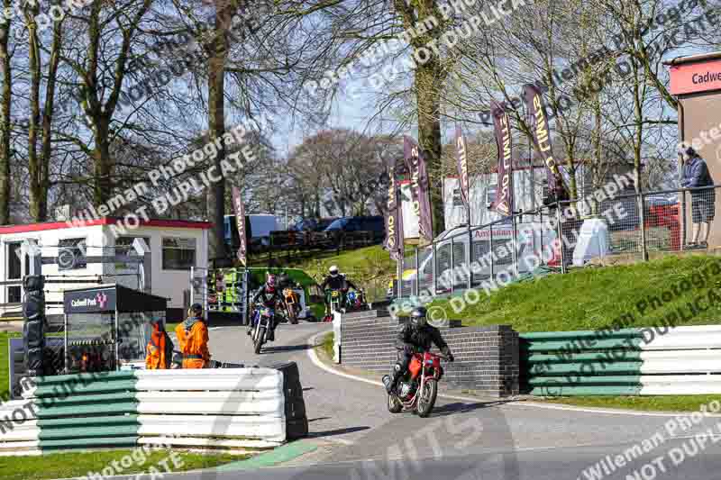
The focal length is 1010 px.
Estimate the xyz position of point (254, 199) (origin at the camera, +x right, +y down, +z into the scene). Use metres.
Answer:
(-7.72, -2.96, 73.56)

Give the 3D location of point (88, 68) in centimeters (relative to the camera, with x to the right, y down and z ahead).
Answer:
(-1014, -639, 3766)

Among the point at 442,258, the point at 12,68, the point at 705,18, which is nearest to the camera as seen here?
the point at 442,258

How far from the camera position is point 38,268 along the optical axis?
645 inches

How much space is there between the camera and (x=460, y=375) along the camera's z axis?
16.1 meters

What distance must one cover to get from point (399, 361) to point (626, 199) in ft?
20.9

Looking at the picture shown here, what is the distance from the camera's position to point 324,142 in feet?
219

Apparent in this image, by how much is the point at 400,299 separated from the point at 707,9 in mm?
12384

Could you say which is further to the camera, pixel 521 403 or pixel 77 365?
pixel 77 365

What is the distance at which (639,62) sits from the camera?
27.5 m

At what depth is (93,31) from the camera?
120 ft

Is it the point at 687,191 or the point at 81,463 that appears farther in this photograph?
the point at 687,191

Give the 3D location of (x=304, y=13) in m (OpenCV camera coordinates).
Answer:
(-1.78, -7.14, 31.86)

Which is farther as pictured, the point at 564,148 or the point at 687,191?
the point at 564,148

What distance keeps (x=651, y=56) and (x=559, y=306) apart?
1245 cm

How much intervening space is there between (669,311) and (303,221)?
50765 mm

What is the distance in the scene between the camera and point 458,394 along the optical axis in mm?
15945

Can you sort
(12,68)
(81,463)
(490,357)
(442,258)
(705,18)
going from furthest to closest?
(12,68) → (705,18) → (442,258) → (490,357) → (81,463)

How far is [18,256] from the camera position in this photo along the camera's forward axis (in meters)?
33.8

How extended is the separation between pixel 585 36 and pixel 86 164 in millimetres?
20382

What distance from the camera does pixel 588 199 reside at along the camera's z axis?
19.2 m

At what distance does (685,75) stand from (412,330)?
925 centimetres

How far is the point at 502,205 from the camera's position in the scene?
69.7ft
